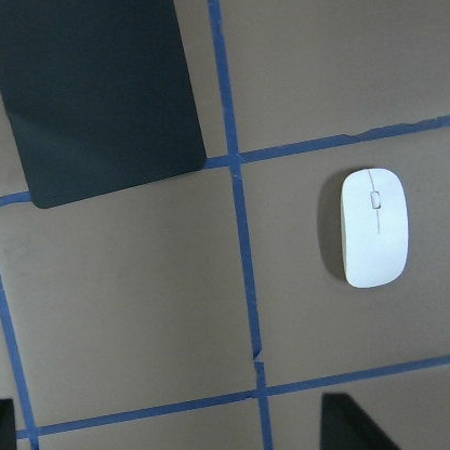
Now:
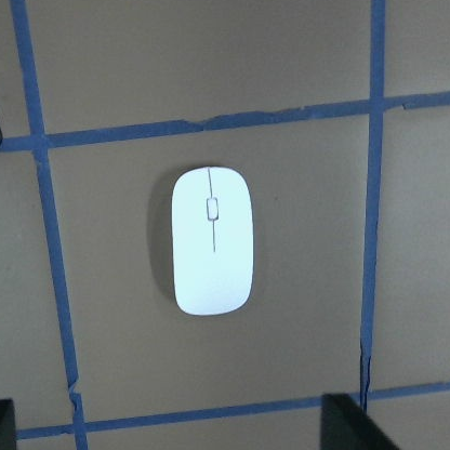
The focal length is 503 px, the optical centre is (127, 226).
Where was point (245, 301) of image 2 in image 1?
[400, 274]
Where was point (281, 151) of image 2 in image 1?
[421, 153]
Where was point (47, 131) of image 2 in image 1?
[240, 150]
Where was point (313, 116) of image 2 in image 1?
[444, 123]
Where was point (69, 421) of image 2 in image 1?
[254, 386]
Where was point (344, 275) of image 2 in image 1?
out of view
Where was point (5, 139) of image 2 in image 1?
[209, 158]
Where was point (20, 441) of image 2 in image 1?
[212, 407]
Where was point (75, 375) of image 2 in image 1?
[259, 347]
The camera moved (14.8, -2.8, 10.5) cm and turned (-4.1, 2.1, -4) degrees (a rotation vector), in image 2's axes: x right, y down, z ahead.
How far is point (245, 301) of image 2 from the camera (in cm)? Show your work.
In image 1: (400, 274)
Lens distortion: small
Corrected for the turn = (400, 274) rotated by (4.1, -2.1, 4) degrees = (373, 255)
Disparity in x = 373 − 245 = 128 px
Pixels from centre = 373 − 127 = 246 px
Depth = (focal length × move right − pixels from centre × move ahead) / disparity = (503 × 14.8 − 246 × 10.5) / 128 = (7444.4 − 2583) / 128 = 4861.4 / 128 = 38.0 cm
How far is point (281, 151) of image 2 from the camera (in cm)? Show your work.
In image 1: (421, 153)
Lens distortion: small
Corrected for the turn = (421, 153) rotated by (4.1, -2.1, 4) degrees = (405, 138)
Disparity in x = 405 − 281 = 124 px
Pixels from centre = 405 − 127 = 278 px
Depth = (focal length × move right − pixels from centre × move ahead) / disparity = (503 × 14.8 − 278 × 10.5) / 124 = (7444.4 − 2919) / 124 = 4525.4 / 124 = 36.5 cm
